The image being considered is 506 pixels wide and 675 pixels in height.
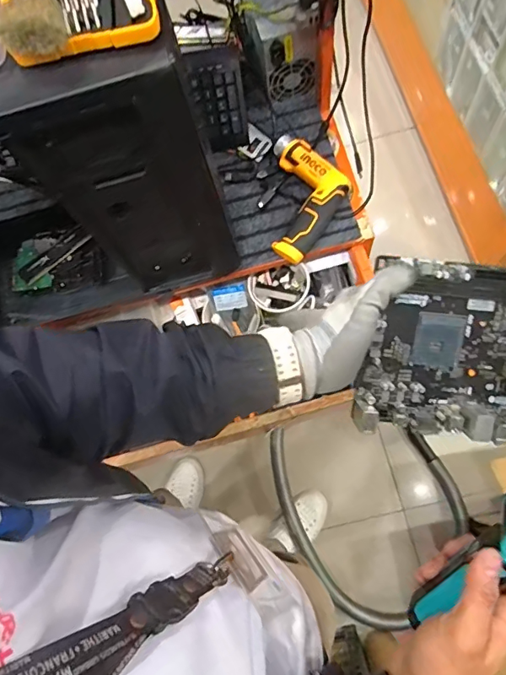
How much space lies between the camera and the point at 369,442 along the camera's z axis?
4.646 feet

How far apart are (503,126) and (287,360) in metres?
1.090

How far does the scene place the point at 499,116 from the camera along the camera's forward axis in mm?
1172

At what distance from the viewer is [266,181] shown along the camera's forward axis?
811mm

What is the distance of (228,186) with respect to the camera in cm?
82.4

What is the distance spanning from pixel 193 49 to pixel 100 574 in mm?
791

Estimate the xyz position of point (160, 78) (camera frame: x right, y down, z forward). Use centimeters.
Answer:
(-7.5, -20.9, 38.3)

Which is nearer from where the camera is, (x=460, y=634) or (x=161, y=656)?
(x=161, y=656)

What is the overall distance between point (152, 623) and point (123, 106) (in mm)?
380

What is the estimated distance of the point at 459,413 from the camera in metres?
0.504

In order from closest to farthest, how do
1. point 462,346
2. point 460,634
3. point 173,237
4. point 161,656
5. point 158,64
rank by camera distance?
point 161,656 < point 460,634 < point 158,64 < point 462,346 < point 173,237

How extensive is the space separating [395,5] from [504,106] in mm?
770

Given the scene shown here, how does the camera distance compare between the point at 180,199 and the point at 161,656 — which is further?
the point at 180,199

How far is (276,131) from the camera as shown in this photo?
2.842ft

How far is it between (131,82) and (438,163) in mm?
1705

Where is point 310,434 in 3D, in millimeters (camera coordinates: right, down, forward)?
(171, 286, 1406)

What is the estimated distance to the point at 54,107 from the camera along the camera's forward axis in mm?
376

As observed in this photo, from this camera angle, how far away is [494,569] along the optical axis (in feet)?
1.086

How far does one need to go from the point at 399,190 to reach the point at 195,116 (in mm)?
1340

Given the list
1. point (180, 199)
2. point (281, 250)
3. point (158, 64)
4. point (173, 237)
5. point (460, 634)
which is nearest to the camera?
point (460, 634)

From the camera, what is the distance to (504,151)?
3.951 ft

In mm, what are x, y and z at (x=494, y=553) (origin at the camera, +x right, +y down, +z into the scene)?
(170, 153, 334)
